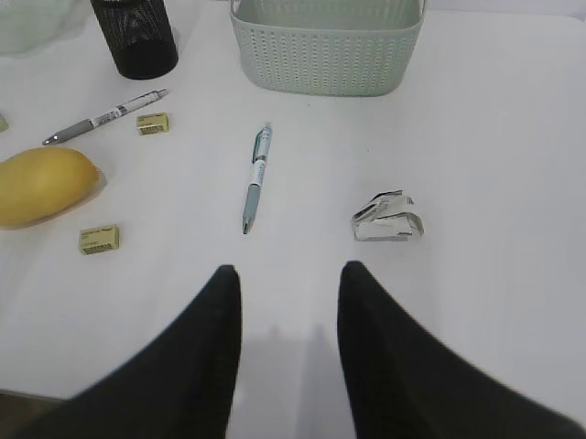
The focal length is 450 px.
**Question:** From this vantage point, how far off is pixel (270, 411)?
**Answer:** 0.313 meters

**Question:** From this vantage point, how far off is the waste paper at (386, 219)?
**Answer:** 0.401 meters

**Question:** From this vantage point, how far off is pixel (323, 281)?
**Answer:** 0.372 meters

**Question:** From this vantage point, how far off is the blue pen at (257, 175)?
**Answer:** 0.436 meters

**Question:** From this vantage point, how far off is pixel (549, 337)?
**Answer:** 0.338 meters

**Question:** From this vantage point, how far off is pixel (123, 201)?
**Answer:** 0.431 meters

